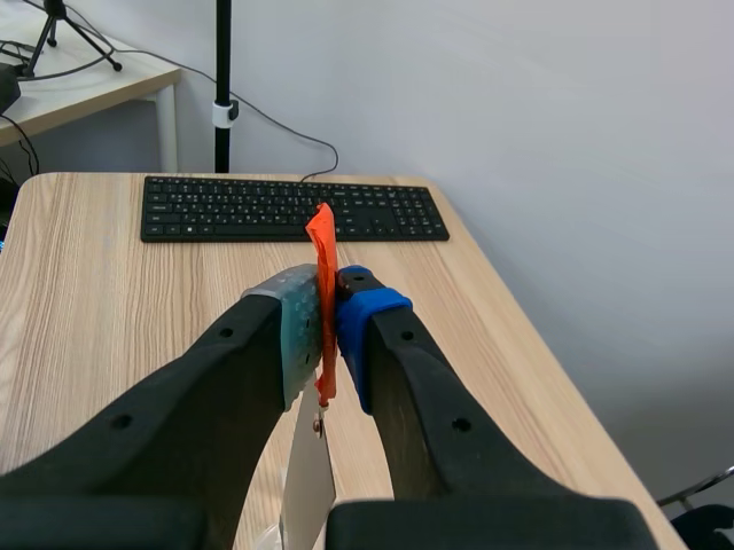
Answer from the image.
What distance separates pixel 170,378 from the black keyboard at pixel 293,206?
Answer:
557 mm
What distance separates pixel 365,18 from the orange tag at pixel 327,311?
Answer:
664 mm
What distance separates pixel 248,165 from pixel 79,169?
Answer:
364 mm
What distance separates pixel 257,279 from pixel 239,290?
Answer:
28 mm
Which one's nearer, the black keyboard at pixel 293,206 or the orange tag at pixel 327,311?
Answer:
the orange tag
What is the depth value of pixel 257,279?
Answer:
529 mm
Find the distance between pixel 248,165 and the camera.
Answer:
915 mm
